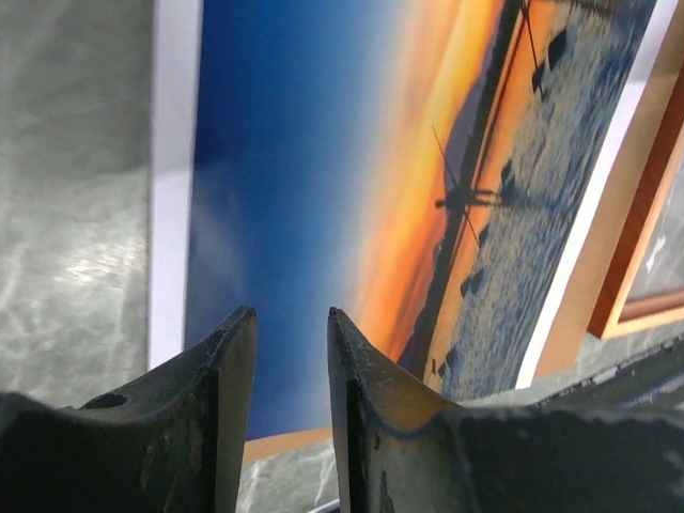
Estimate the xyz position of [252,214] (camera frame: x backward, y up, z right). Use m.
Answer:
(-0.225, 0.021, -0.044)

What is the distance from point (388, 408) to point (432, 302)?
0.241 metres

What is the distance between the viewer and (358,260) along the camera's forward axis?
0.869ft

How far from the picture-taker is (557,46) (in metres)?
0.268

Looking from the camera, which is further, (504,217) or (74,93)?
(504,217)

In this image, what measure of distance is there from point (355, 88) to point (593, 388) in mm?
399

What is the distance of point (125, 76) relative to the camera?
17.8cm

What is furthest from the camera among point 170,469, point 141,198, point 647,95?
point 647,95

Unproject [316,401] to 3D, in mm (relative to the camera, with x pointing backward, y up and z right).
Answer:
(-295, -93, -16)

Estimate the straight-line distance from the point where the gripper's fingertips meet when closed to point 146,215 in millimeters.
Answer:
97

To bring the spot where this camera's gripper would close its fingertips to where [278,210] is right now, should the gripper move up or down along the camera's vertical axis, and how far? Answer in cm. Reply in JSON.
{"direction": "up", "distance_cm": 4.2}

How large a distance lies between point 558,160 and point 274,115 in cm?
19.5

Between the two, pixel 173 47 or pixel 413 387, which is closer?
pixel 413 387

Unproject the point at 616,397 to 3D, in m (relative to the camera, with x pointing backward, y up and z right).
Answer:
(-0.491, -0.145, 0.282)

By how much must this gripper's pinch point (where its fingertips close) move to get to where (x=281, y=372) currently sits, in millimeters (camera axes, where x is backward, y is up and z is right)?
(-124, -50, -20)

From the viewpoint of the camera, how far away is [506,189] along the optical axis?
0.295 m

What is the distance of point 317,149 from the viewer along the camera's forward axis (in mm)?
227

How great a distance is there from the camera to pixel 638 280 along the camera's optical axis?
16.49 inches

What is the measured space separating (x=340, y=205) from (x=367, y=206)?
1.6 cm

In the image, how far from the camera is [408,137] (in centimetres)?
24.8

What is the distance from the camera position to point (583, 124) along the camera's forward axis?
302mm

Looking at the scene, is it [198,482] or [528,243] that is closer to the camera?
[198,482]

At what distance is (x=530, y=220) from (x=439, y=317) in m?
0.089

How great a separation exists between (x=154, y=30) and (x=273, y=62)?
0.050 m

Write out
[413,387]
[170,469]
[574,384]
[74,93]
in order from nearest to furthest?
1. [170,469]
2. [413,387]
3. [74,93]
4. [574,384]

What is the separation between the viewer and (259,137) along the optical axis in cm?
21.2

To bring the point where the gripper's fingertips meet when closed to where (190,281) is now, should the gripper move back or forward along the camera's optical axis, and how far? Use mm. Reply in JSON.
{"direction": "forward", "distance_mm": 76}
